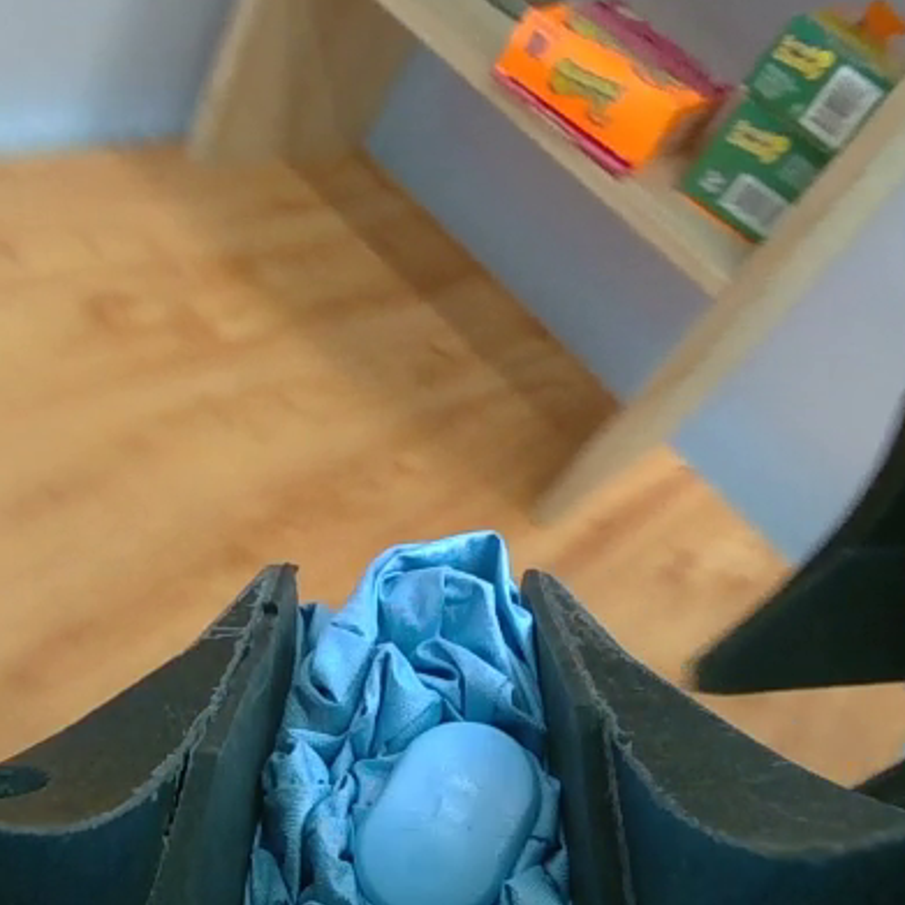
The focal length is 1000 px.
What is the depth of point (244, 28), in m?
0.687
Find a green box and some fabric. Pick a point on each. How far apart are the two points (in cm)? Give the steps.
Green box: at (753, 170), depth ≈ 57.2 cm
Fabric: at (413, 660), depth ≈ 11.6 cm
Difference across the image ≈ 27.4 cm
Depth difference = 57.2 - 11.6 = 45.6 cm
Straight-line distance = sqrt(difference across the image^2 + depth difference^2) = sqrt(27.4^2 + 45.6^2) = 53.2 cm
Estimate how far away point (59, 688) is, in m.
0.450
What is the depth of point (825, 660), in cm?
33.1
